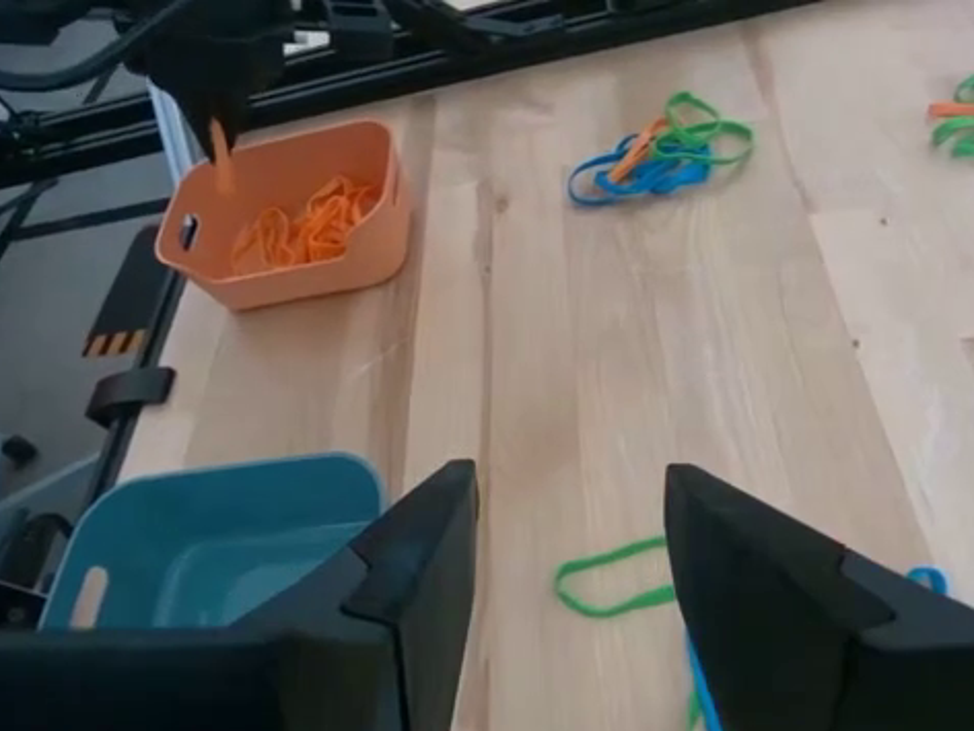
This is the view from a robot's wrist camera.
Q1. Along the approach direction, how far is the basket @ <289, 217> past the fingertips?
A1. about 0.386 m

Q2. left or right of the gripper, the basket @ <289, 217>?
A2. left

